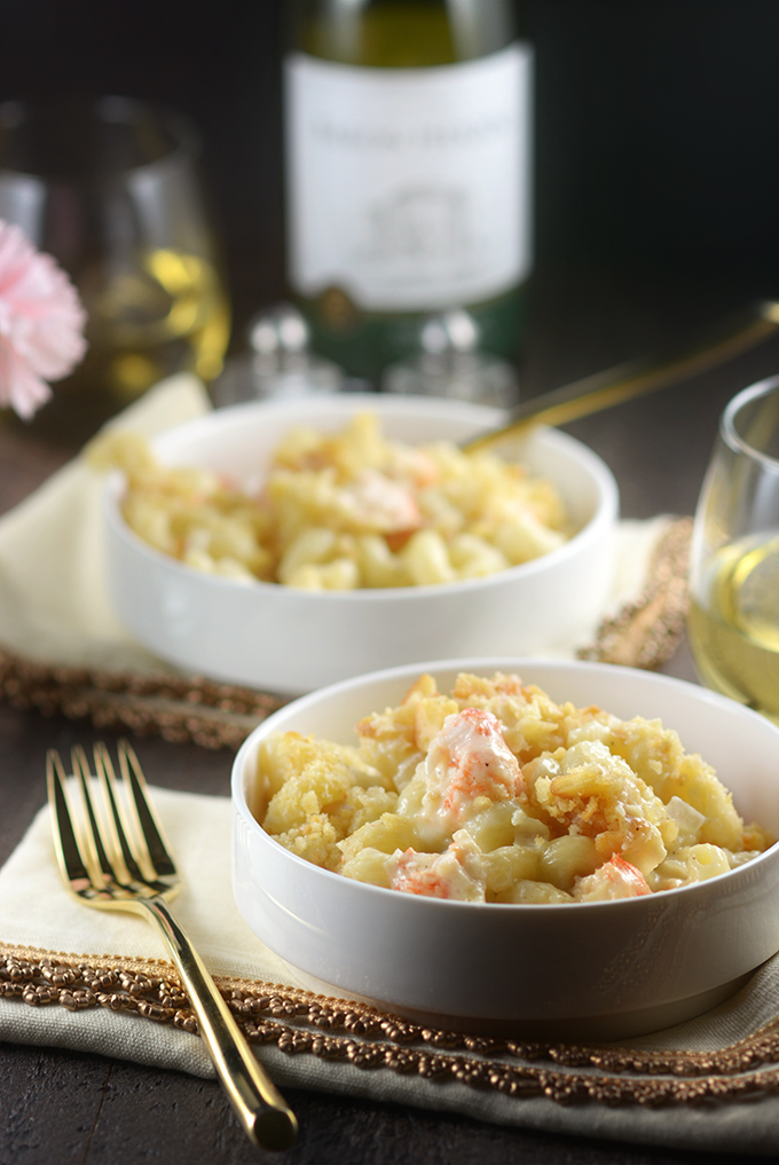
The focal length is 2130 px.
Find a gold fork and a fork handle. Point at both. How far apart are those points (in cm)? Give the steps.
Gold fork: pixel (144, 884), depth ≈ 44.7 cm
Fork handle: pixel (227, 1041), depth ≈ 39.0 cm
Difference in the image plane ≈ 3.0 cm
Depth difference = 44.7 − 39.0 = 5.7 cm
Distance = √(difference in the image plane² + depth difference²) = √(3.0² + 5.7²) = 6.4 cm
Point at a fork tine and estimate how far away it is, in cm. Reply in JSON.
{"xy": [144, 811], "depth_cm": 46.7}
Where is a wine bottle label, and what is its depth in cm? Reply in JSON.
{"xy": [409, 181], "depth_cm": 71.4}
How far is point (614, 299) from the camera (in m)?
0.865
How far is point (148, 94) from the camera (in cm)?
88.6
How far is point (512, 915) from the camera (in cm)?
38.0
